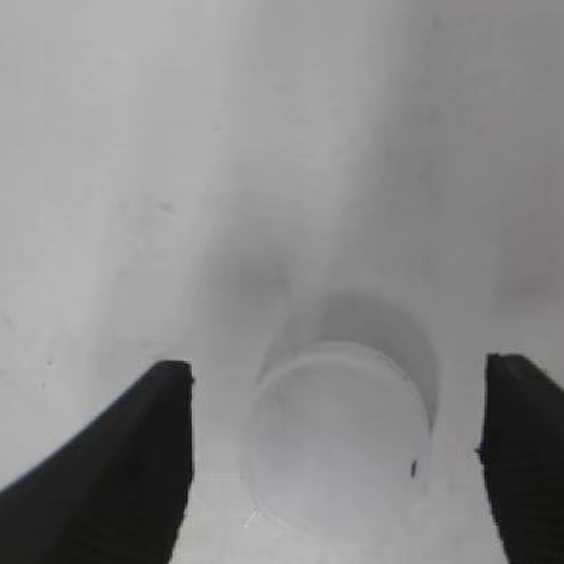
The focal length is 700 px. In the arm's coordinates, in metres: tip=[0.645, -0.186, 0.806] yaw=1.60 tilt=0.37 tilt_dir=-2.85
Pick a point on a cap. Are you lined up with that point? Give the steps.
Cap: at (340, 432)
Going straight down, the gripper lands at: (345, 386)
Gap right in the picture ≈ -0.001 m
Gap up in the picture ≈ -0.009 m
Picture right, in the arm's axes = (cos(yaw), sin(yaw)) = (cos(1.60), sin(1.60)) = (-0.029, 1.000)
Picture up, in the arm's axes = (-sin(yaw), cos(yaw)) = (-1.000, -0.029)
Move = gap right × picture right + gap up × picture up = -0.001 × (-0.029, 1.000) + (-0.009) × (-1.000, -0.029) = (0.009, -0.001) m
New position = tip + move = (0.645, -0.186) + (0.009, -0.001) = (0.654, -0.187) m
Distance to move = √(0.009² + (-0.001)²) = 0.009 m
Lined up (within 0.02 m)? 0.009 < 0.02, so yes
